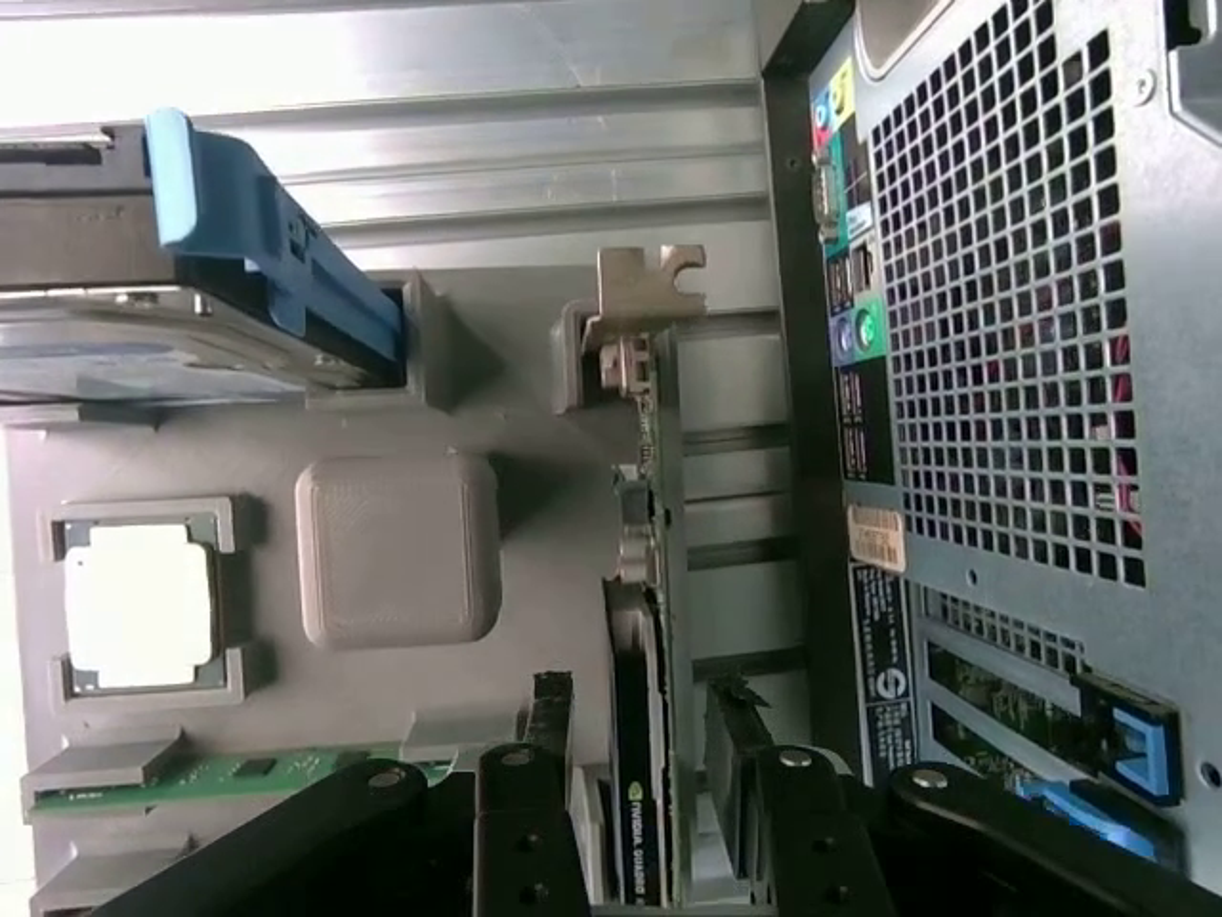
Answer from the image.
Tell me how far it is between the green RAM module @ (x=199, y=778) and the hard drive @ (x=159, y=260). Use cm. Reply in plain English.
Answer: Straight-line distance, the green RAM module @ (x=199, y=778) to the hard drive @ (x=159, y=260): 19.0 centimeters.
